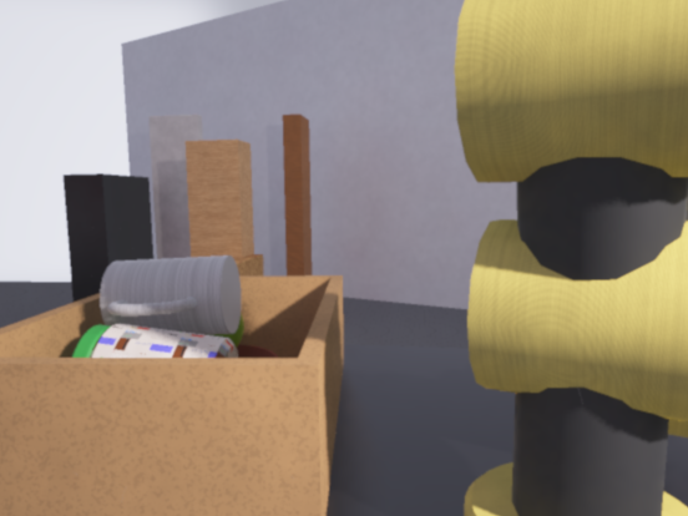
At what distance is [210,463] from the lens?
32.4cm

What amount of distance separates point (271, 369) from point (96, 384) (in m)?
0.108

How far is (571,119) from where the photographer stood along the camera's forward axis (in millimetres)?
231

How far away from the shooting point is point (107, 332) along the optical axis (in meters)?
0.456

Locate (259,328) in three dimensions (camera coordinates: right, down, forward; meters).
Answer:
(-0.110, 0.092, 0.690)

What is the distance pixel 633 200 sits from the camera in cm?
24.1

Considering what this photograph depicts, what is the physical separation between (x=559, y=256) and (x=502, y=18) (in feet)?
0.369

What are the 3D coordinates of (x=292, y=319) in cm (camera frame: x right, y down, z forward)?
(-6.7, 8.0, 68.7)

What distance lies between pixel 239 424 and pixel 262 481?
0.039 meters

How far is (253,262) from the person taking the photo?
8.685 ft

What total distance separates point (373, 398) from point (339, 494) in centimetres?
19.8

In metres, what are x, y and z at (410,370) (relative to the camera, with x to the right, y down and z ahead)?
(0.085, 0.145, 0.683)

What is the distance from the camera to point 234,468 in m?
0.324

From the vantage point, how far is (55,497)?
33.0 cm

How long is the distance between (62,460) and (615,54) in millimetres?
368

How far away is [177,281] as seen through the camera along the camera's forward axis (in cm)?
49.0

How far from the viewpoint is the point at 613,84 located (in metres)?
0.218
